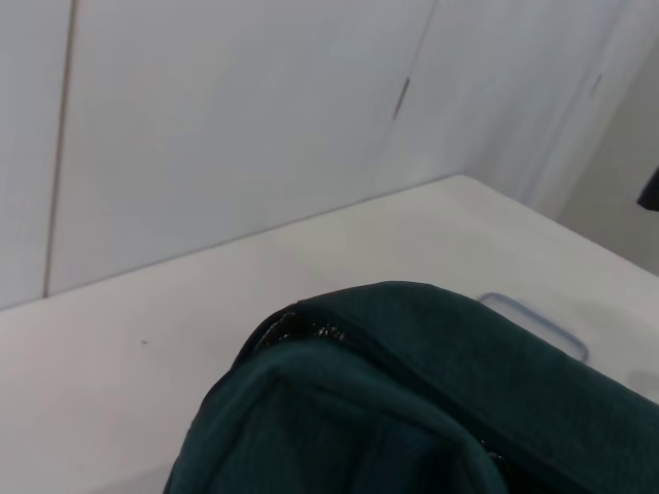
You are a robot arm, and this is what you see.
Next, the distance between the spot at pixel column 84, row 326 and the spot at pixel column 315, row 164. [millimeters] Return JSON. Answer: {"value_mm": 271}
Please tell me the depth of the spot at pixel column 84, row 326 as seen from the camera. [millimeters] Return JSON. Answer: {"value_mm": 406}
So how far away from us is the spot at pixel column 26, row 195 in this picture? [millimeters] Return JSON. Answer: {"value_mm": 364}
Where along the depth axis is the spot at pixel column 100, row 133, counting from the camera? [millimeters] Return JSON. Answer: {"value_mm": 381}
